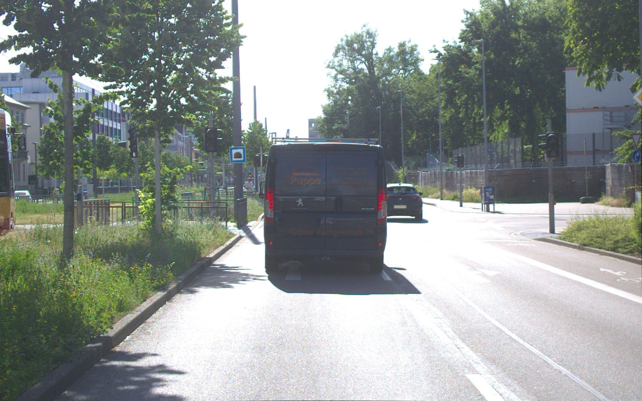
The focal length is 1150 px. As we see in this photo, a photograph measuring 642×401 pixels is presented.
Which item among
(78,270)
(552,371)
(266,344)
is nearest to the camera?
(552,371)

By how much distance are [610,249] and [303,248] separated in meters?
9.72

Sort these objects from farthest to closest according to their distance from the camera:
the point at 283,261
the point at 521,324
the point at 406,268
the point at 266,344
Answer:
the point at 406,268 → the point at 283,261 → the point at 521,324 → the point at 266,344

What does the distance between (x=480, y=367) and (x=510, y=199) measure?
2438 inches

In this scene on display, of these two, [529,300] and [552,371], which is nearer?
[552,371]

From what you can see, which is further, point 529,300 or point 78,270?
point 529,300

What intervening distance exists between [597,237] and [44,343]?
63.6ft

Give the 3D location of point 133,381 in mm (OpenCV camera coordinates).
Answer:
(-1399, 1393, 8667)

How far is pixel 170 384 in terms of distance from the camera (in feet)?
27.9

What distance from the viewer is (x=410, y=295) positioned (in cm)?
1551

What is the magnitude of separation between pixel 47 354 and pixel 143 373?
0.76 meters

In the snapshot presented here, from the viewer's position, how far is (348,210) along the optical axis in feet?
59.9

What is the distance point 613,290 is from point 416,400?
31.0 feet

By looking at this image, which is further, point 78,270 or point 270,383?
point 78,270

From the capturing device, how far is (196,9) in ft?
84.2

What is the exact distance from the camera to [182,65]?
2459cm

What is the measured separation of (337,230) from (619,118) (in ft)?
199

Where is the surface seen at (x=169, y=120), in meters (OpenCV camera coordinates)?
(-3.36, -1.70, 25.80)

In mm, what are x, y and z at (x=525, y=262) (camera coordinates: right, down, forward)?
(3979, 1270, 22084)

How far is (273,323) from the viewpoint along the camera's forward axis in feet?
40.2

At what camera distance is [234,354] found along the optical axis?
1014 centimetres

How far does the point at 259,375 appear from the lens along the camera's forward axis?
8.97 meters

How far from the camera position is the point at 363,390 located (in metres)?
8.40
